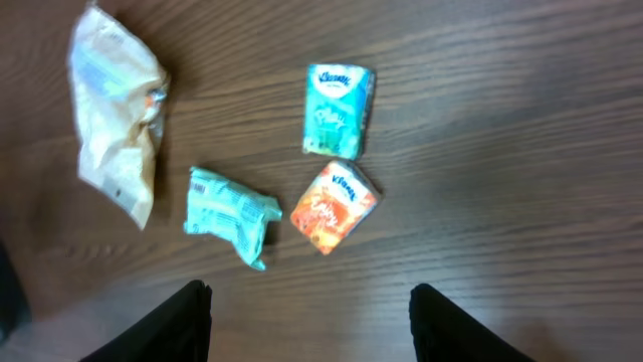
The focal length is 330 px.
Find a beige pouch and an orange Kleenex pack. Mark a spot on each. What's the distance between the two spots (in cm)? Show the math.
Beige pouch: at (117, 74), depth: about 30.7 cm
Orange Kleenex pack: at (338, 201), depth: about 28.5 cm
Gap in the image plane: about 24.0 cm
Depth gap = 30.7 - 28.5 = 2.2 cm
Straight-line distance = sqrt(gap in the image plane^2 + depth gap^2) = sqrt(24.0^2 + 2.2^2) = 24.1 cm
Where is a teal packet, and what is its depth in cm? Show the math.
Position in the image: (340, 83)
Edges: (329, 155), (343, 64)
Size in pixels = sqrt((343 - 329)^2 + (155 - 64)^2) = 92 px
Actual size: about 7.4 cm
Distance = focal length * actual size / size in pixels = 330 * 7.4 / 92 = 26.5 cm
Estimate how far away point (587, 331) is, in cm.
25.7
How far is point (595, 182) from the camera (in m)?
0.235
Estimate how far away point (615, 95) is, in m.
0.221
